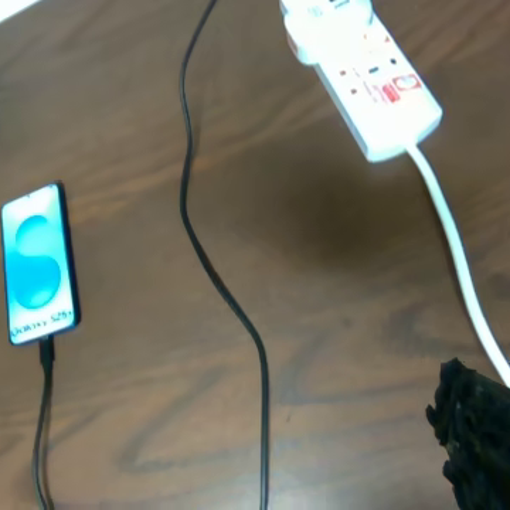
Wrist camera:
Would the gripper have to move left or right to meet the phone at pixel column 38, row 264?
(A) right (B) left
(B)
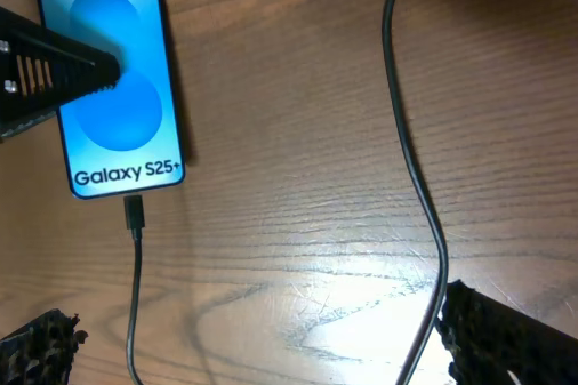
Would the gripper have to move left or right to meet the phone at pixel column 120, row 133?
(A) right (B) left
(B)
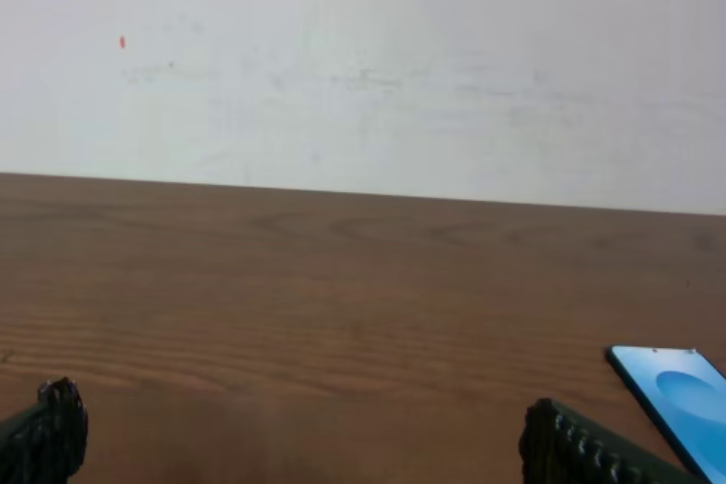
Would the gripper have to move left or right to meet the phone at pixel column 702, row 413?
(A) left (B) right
(B)
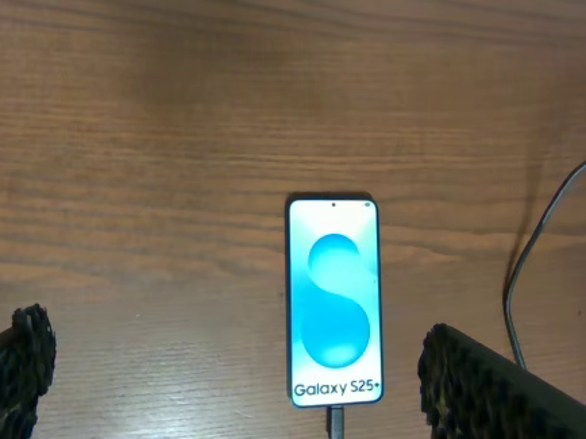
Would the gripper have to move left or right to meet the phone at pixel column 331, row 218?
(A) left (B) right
(B)
